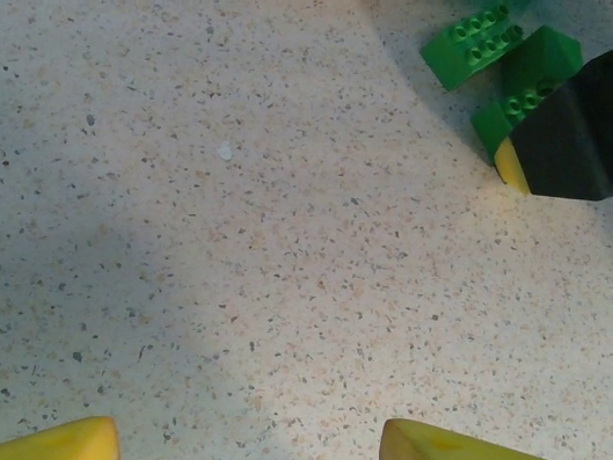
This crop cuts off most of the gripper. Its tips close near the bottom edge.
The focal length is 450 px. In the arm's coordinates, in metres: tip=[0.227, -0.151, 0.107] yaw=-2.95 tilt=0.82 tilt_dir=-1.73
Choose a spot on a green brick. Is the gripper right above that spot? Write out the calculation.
Green brick: pixel (482, 37)
Where the gripper would land: (164, 426)
Offset right in the picture ≈ 0.180 m
Offset up in the picture ≈ 0.229 m
Picture right, in the arm's axes = (cos(yaw), sin(yaw)) = (cos(-2.95), sin(-2.95)) = (-0.982, -0.190)
Picture up, in the arm's axes = (-sin(yaw), cos(yaw)) = (0.190, -0.982)
Move = offset right × picture right + offset up × picture up = 0.180 × (-0.982, -0.190) + 0.229 × (0.190, -0.982) = (-0.133, -0.259) m
Goal = tip + move = (0.227, -0.151) + (-0.133, -0.259) = (0.094, -0.410) m
Distance to move = √((-0.133)² + (-0.259)²) = 0.291 m
Lined up (within 0.02 m)? 0.291 ≥ 0.02, so no
